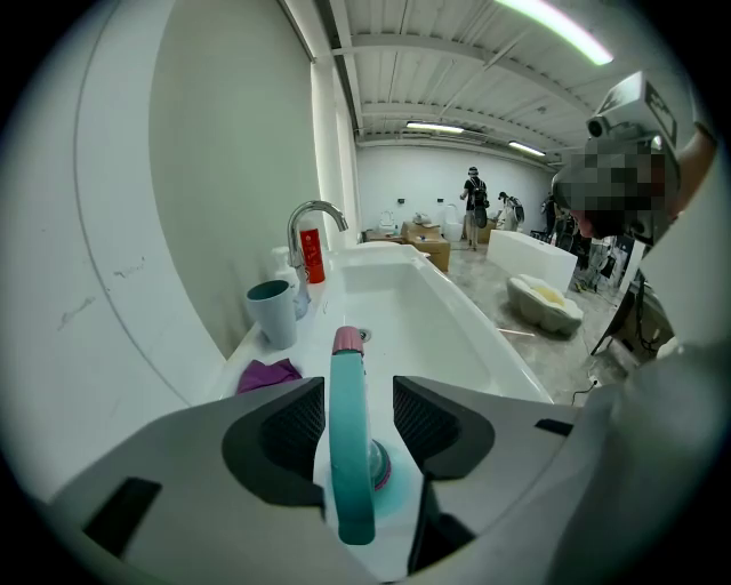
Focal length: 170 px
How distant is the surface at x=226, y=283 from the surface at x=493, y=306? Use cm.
Somewhere around 221.7 centimeters.
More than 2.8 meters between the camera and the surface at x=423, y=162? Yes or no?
yes
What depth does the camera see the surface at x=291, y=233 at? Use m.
The depth is 0.384 meters.
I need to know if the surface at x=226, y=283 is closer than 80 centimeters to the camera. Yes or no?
yes
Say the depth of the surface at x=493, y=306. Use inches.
64.9 inches or so.
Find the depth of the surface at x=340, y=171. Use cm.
Depth: 144.3 centimeters.
